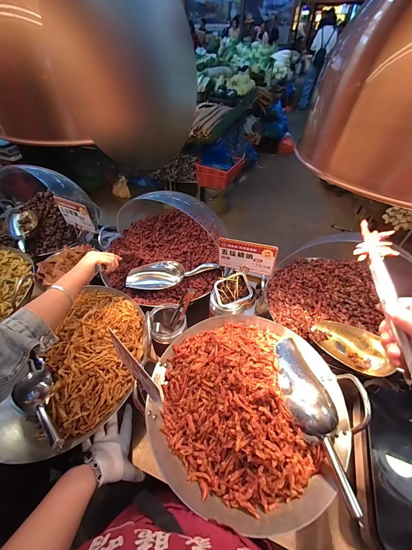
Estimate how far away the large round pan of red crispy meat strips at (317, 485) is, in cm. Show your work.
Endpoints: (151, 377), (347, 467)
Actual size: about 43.4 cm
Size in the image = sqrt((347 - 151)^2 + (467 - 377)^2) = 216 px
Focal length: about 230 px
Depth = focal length * actual size / size in the image = 230 * 43.4 / 216 = 46.2 cm
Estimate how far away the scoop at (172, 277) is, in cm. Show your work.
Endpoints: (125, 284), (219, 265)
Actual size: about 30.1 cm
Size in the image = sqrt((219 - 125)^2 + (284 - 265)^2) = 96 px
Depth = focal length * actual size / size in the image = 230 * 30.1 / 96 = 72.1 cm
